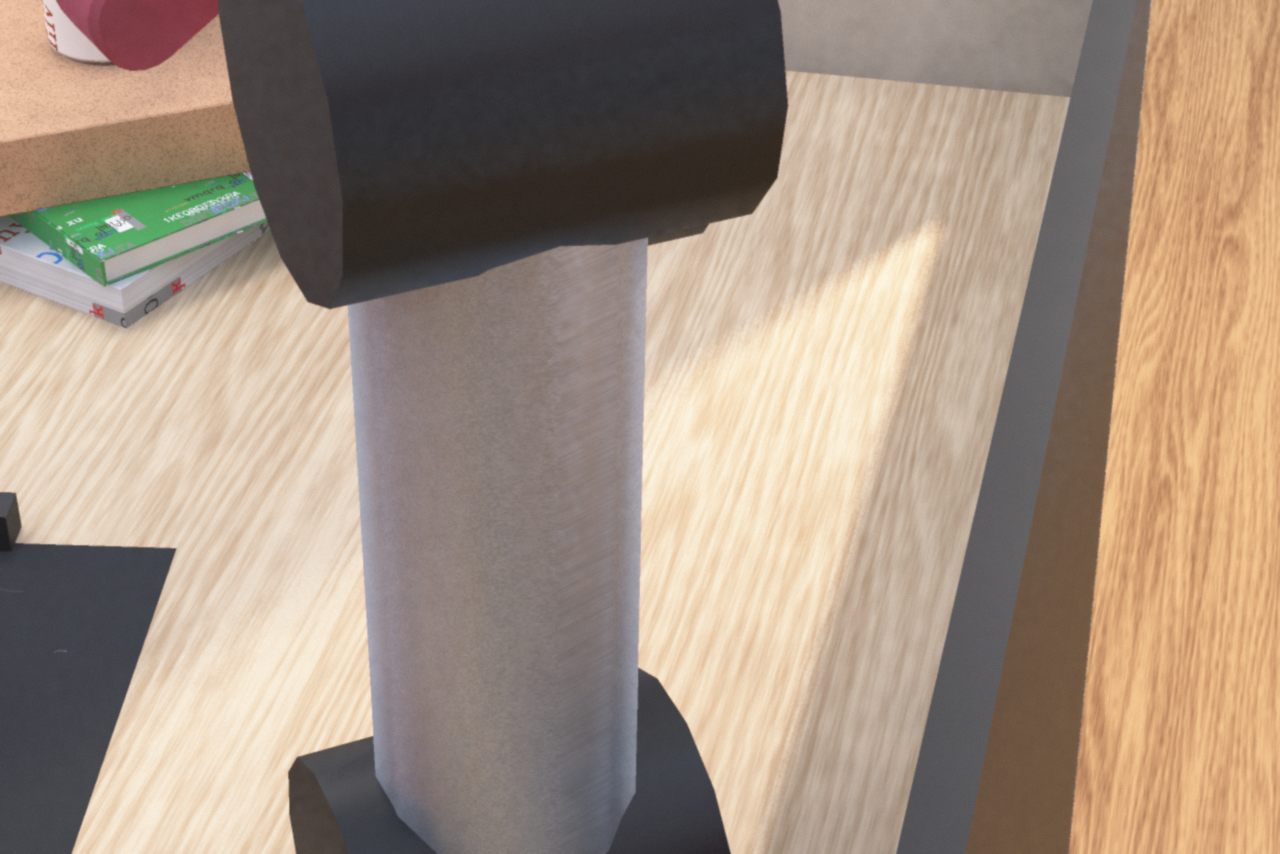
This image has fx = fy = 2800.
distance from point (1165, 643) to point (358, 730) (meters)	1.35
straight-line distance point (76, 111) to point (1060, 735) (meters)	0.59
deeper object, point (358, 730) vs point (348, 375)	point (348, 375)
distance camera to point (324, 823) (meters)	0.84
